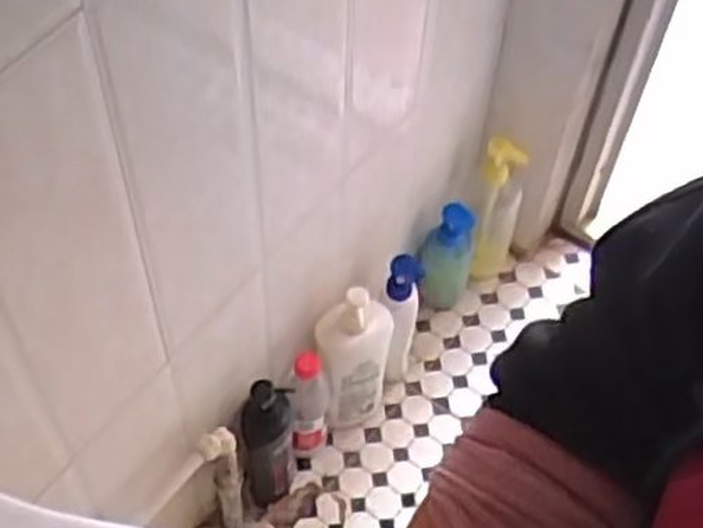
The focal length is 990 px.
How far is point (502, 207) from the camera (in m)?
1.423
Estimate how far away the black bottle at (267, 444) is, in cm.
131.6
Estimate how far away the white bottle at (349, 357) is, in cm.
134.3
